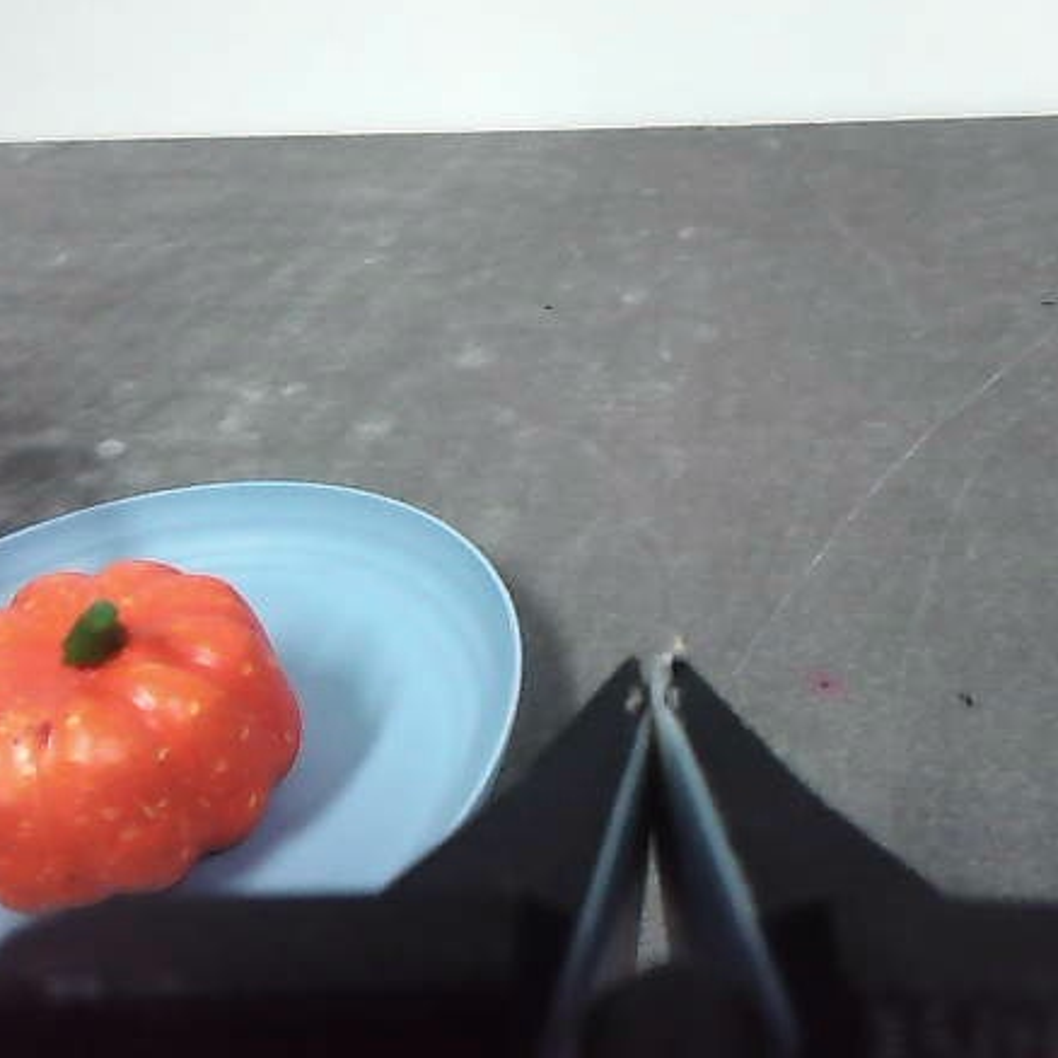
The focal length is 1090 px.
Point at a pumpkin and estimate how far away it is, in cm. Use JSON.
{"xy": [95, 733], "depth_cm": 22.2}
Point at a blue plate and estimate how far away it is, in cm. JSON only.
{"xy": [431, 626], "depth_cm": 31.6}
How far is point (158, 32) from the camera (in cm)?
75.8
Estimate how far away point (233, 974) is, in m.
0.05
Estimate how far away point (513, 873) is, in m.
0.08
